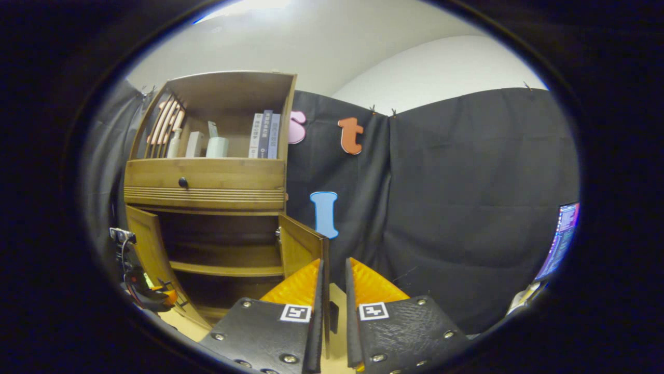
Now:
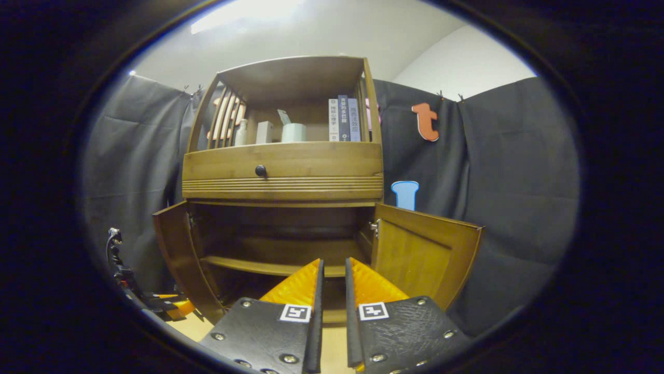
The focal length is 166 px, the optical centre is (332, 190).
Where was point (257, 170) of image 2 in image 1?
[180, 181]
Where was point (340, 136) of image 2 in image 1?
[258, 150]
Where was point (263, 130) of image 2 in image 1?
[194, 140]
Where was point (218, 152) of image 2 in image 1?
[152, 162]
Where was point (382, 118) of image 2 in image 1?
[307, 131]
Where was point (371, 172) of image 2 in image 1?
[274, 186]
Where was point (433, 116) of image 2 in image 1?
[359, 130]
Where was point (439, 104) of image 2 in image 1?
[369, 118]
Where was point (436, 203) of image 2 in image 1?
[354, 212]
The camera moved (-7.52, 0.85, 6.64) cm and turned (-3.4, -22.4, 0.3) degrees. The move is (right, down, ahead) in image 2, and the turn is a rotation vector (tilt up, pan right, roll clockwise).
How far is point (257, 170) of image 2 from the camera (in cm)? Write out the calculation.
In image 1: (180, 181)
Lens distortion: too large to triangulate
Depth ≈ 35.4 cm
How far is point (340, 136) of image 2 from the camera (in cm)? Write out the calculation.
In image 1: (258, 150)
Lens distortion: too large to triangulate
Depth ≈ 61.2 cm
